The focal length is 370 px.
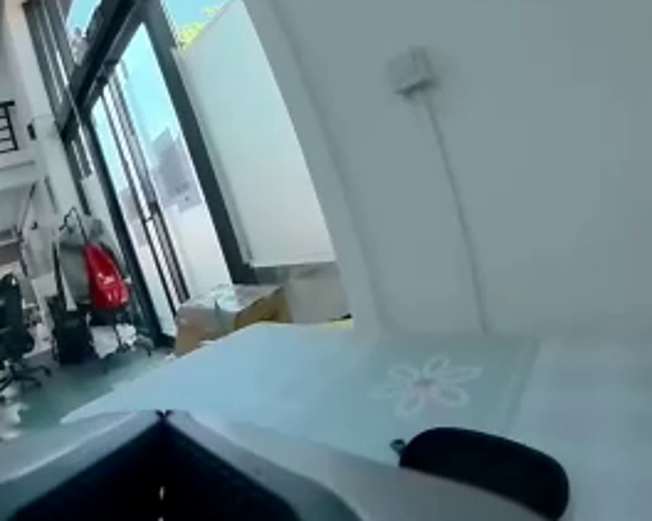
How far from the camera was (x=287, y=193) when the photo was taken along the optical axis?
5.457 ft

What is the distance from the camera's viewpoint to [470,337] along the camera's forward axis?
0.676 meters

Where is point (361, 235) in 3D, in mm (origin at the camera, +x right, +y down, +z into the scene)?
(101, -68, 1090)

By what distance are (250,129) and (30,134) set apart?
134.27 inches

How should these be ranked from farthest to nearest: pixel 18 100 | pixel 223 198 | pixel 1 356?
pixel 18 100 > pixel 1 356 > pixel 223 198

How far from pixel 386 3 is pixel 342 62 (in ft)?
0.610

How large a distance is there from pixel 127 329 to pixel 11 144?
309.8 cm

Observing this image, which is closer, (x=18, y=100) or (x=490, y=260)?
(x=490, y=260)

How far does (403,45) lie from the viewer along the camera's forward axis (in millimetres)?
824

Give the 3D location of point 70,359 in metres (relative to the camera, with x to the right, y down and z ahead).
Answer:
(-2.384, 1.037, 2.983)

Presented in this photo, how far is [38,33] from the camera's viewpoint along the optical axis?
116.49 inches

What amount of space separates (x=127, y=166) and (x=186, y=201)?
79.4 cm

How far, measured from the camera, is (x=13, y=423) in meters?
2.015

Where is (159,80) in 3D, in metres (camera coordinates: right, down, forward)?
(-0.922, -1.091, 1.914)

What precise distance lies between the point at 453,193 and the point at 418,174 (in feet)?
0.306

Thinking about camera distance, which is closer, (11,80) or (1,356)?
(1,356)

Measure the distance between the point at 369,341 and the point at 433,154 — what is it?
44.5 centimetres

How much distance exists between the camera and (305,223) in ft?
5.435

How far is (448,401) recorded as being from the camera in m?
0.518

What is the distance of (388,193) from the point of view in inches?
39.22

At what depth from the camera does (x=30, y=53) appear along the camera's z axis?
3040 millimetres

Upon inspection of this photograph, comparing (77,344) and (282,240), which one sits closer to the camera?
(282,240)

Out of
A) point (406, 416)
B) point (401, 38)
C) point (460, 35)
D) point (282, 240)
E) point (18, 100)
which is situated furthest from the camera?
point (18, 100)
